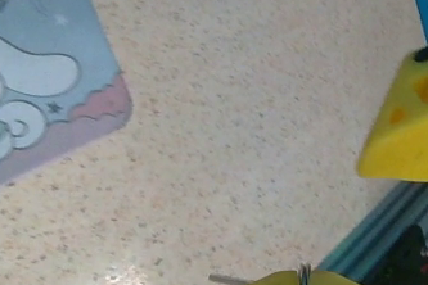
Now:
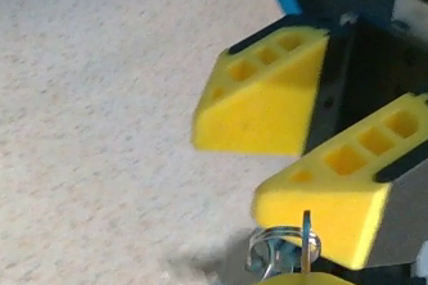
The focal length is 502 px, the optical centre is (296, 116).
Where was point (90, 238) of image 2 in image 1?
[212, 210]
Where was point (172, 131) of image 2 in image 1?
[299, 114]
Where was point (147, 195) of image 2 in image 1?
[266, 176]
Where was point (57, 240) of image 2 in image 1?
[184, 207]
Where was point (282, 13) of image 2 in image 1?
[415, 7]
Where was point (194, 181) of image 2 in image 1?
[309, 169]
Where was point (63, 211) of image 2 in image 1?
[194, 178]
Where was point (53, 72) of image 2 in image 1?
[207, 35]
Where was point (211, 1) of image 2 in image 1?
out of view
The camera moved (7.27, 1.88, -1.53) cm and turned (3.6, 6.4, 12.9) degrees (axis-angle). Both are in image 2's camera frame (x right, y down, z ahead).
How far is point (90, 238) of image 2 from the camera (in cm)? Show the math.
In image 1: (212, 210)
Lens distortion: small
Without the rotation = (212, 210) rotated by (-3.6, -6.4, -12.9) degrees = (180, 269)
Disparity in x = 180 − 90 = 90 px
Pixels from centre = 180 − 296 = -116 px
Depth = (focal length × move right − pixels from centre × move ahead) ÷ disparity = (502 × 7.27 − (-116) × (-1.53)) ÷ 90 = (3649.54 − 177.48) ÷ 90 = 3472.06 ÷ 90 = 38.6 cm
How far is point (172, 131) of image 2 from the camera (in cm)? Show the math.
In image 1: (299, 114)
Lens distortion: small
Without the rotation = (299, 114) rotated by (-3.6, -6.4, -12.9) degrees = (246, 151)
Disparity in x = 246 − 172 = 74 px
Pixels from centre = 246 − 296 = -50 px
Depth = (focal length × move right − pixels from centre × move ahead) ÷ disparity = (502 × 7.27 − (-50) × (-1.53)) ÷ 74 = (3649.54 − 76.5) ÷ 74 = 3573.04 ÷ 74 = 48.3 cm
